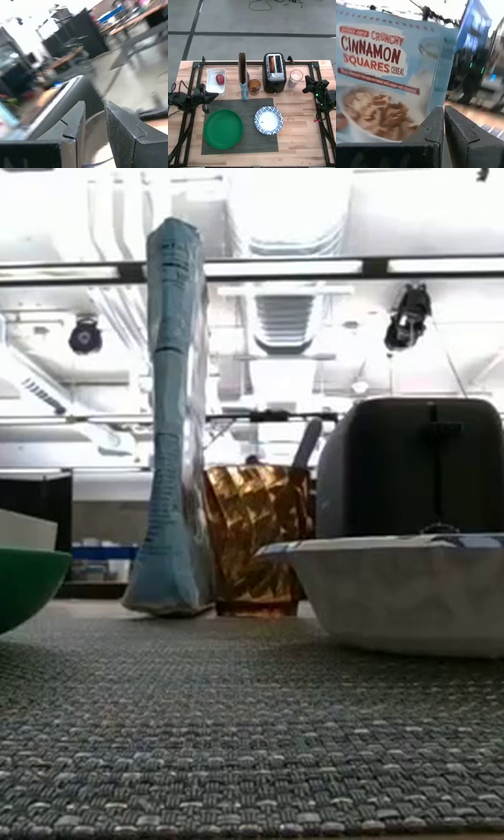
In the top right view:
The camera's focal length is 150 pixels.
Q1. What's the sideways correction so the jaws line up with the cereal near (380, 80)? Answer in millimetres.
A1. 100 millimetres to the left.

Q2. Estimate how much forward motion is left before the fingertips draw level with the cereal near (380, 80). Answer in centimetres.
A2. Roughly 16.2 centimetres ahead of the tips.

